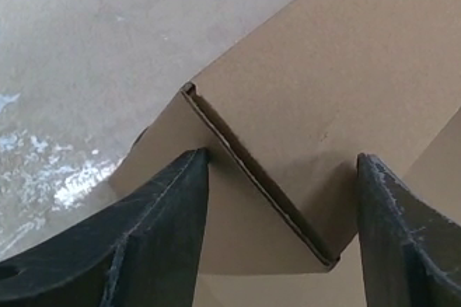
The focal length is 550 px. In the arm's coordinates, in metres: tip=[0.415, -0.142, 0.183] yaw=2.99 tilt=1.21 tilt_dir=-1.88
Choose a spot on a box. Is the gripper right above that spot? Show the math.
Box: pixel (372, 60)
Where the gripper would land: (280, 163)
Offset right in the picture ~ 0.027 m
Offset up in the picture ~ 0.031 m
Picture right, in the arm's axes = (cos(yaw), sin(yaw)) = (cos(2.99), sin(2.99)) = (-0.989, 0.151)
Picture up, in the arm's axes = (-sin(yaw), cos(yaw)) = (-0.151, -0.989)
Move = offset right * picture right + offset up * picture up = 0.027 * (-0.989, 0.151) + 0.031 * (-0.151, -0.989) = (-0.031, -0.027) m
Goal = tip + move = (0.415, -0.142) + (-0.031, -0.027) = (0.384, -0.169) m
Length of the move = sqrt((-0.031)**2 + (-0.027)**2) = 0.041 m
Lined up (within 0.02 m)? 0.041 >= 0.02, so no
